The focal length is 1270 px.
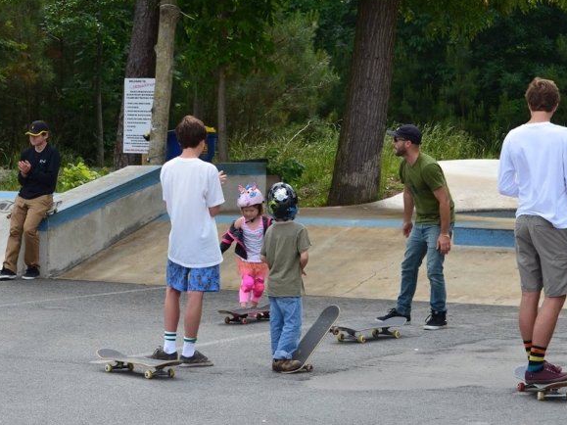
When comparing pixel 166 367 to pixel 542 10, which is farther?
pixel 542 10

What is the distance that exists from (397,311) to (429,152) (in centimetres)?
1744

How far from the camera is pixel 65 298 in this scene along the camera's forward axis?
46.6 ft

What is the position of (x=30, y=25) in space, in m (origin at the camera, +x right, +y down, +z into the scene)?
(-6.34, -4.68, 31.57)

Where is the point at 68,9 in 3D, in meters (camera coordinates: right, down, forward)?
(-5.24, -4.94, 30.61)

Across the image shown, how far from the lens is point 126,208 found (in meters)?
18.1

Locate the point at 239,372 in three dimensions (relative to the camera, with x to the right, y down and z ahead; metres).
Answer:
(-0.33, 1.20, 9.45)

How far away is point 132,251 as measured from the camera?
17.4 metres

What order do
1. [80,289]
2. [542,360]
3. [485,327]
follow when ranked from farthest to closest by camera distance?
[80,289] → [485,327] → [542,360]

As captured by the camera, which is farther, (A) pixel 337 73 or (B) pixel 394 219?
(A) pixel 337 73

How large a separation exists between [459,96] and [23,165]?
26133 mm

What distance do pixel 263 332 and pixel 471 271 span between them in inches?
160

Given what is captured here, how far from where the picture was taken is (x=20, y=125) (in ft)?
112

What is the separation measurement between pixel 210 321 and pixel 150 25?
40.6 feet

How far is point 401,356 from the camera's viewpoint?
1024 cm

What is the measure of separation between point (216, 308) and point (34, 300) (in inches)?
82.4

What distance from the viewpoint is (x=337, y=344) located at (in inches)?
434

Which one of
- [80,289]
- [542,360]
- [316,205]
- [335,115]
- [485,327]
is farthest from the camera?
[335,115]

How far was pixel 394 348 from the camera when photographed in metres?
10.7

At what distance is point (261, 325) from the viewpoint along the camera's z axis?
40.3 ft

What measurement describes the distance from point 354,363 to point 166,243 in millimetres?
7913

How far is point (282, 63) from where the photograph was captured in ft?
103

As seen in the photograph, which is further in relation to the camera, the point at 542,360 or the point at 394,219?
the point at 394,219
